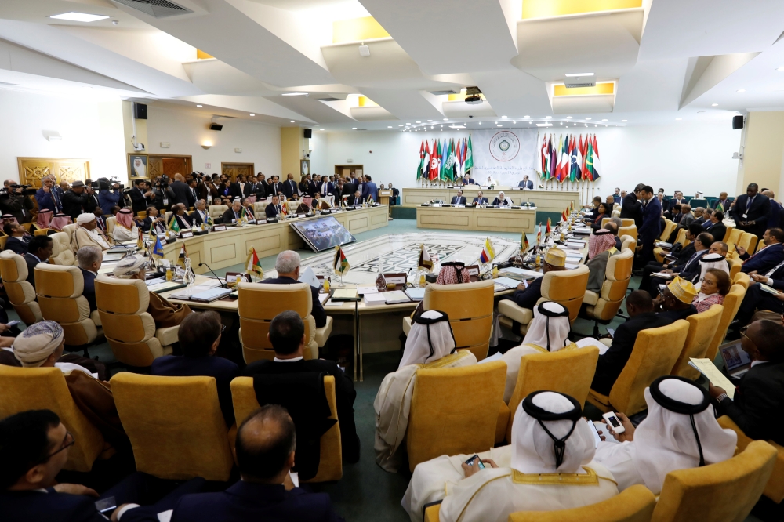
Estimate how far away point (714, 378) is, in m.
2.473
